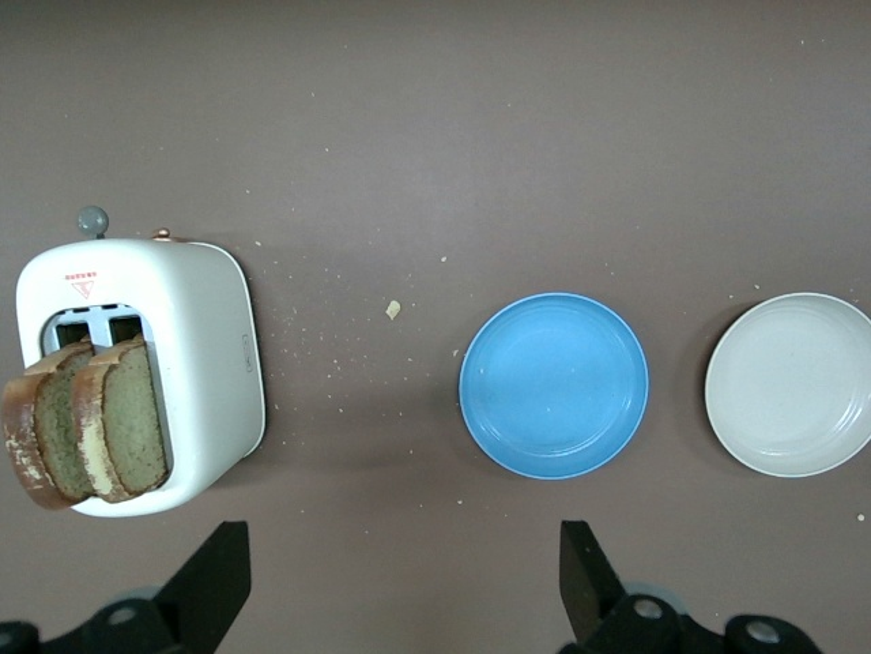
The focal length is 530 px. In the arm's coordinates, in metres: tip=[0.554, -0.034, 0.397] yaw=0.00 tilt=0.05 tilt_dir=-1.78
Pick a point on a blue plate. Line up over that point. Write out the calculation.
Blue plate: at (554, 367)
Going straight down, the gripper lands at: (434, 340)
Gap right in the image ≈ 0.128 m
Gap up in the image ≈ -0.031 m
Image right, in the arm's axes = (cos(yaw), sin(yaw)) = (cos(0.00), sin(0.00)) = (1.000, 0.000)
Image up, in the arm's axes = (-sin(yaw), cos(yaw)) = (0.000, 1.000)
Move = gap right * image right + gap up * image up = 0.128 * (1.000, 0.000) + (-0.031) * (0.000, 1.000) = (0.128, -0.031) m
New position = tip + move = (0.554, -0.034) + (0.128, -0.031) = (0.682, -0.065) m
Distance to move = sqrt(0.128^2 + (-0.031)^2) = 0.132 m
Lined up to begin with (within 0.02 m)? 0.132 >= 0.02, so no
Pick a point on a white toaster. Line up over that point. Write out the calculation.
White toaster: at (173, 292)
Going straight down, the gripper lands at: (434, 340)
Gap right in the image ≈ -0.197 m
Gap up in the image ≈ 0.064 m
Image right, in the arm's axes = (cos(yaw), sin(yaw)) = (cos(0.00), sin(0.00)) = (1.000, 0.000)
Image up, in the arm's axes = (-sin(yaw), cos(yaw)) = (0.000, 1.000)
Move = gap right * image right + gap up * image up = -0.197 * (1.000, 0.000) + 0.064 * (0.000, 1.000) = (-0.197, 0.064) m
New position = tip + move = (0.554, -0.034) + (-0.197, 0.064) = (0.357, 0.030) m
Distance to move = sqrt((-0.197)^2 + 0.064^2) = 0.207 m
Lined up to begin with (within 0.02 m)? 0.207 >= 0.02, so no
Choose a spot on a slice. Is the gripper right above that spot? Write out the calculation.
Slice: at (37, 414)
Going straight down, the gripper lands at: (434, 340)
Gap right in the image ≈ -0.255 m
Gap up in the image ≈ -0.010 m
Image right, in the arm's axes = (cos(yaw), sin(yaw)) = (cos(0.00), sin(0.00)) = (1.000, 0.000)
Image up, in the arm's axes = (-sin(yaw), cos(yaw)) = (0.000, 1.000)
Move = gap right * image right + gap up * image up = -0.255 * (1.000, 0.000) + (-0.010) * (0.000, 1.000) = (-0.255, -0.010) m
New position = tip + move = (0.554, -0.034) + (-0.255, -0.010) = (0.299, -0.044) m
Distance to move = sqrt((-0.255)^2 + (-0.010)^2) = 0.255 m
Lined up (within 0.02 m)? 0.255 >= 0.02, so no
